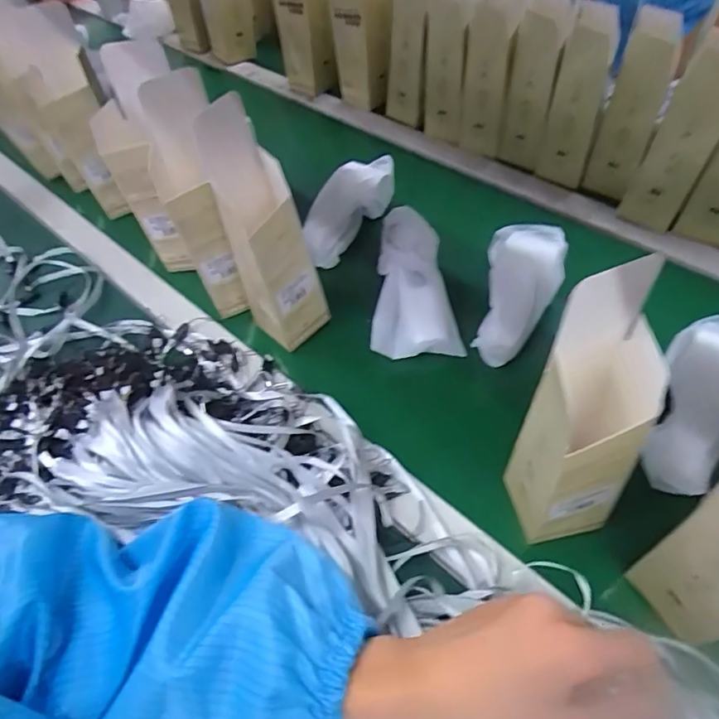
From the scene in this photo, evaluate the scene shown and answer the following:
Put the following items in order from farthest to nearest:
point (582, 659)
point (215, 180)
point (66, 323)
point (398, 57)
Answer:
point (398, 57)
point (66, 323)
point (215, 180)
point (582, 659)

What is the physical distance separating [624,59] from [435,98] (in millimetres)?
284

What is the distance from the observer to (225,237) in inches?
21.21

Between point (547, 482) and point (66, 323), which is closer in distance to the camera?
point (547, 482)

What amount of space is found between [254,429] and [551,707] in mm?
288

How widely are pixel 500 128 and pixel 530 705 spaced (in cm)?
68.6

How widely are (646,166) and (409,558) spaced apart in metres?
0.537

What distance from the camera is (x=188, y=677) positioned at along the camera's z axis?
0.276 metres

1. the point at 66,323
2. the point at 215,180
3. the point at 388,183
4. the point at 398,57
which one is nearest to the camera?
the point at 215,180

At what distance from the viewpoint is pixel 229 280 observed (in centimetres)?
56.6

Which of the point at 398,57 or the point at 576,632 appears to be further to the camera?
the point at 398,57

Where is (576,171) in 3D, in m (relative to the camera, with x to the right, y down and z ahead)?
(0.291, -0.252, 0.698)

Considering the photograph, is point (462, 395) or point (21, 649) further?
point (462, 395)

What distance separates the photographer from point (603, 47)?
23.42 inches

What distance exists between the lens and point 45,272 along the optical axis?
0.676 meters

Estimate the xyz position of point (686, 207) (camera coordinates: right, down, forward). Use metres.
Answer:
(0.389, -0.181, 0.623)

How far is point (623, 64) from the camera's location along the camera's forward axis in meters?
0.602

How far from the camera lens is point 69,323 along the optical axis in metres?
0.595

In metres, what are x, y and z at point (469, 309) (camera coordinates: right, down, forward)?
(0.124, -0.057, 0.593)

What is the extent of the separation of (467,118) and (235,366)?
519 millimetres

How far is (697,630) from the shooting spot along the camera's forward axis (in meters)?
0.342

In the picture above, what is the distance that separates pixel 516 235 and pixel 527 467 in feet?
1.029

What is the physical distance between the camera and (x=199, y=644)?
283 millimetres
